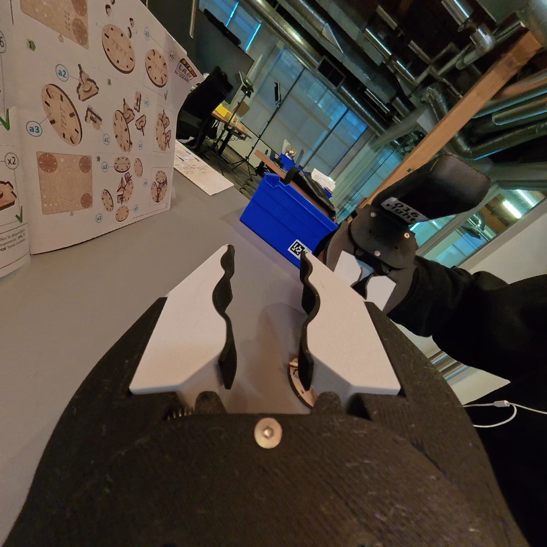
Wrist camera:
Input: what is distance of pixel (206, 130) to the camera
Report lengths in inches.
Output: The depth is 145.0 inches.
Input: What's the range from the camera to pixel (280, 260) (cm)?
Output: Looks like 45.2 centimeters.
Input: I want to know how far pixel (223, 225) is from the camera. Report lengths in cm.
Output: Its depth is about 39.2 centimeters.
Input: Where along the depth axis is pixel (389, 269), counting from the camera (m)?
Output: 0.235 meters.
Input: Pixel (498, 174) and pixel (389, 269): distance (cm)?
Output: Roughly 451.6 centimeters.
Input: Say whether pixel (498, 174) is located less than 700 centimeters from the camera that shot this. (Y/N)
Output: Y
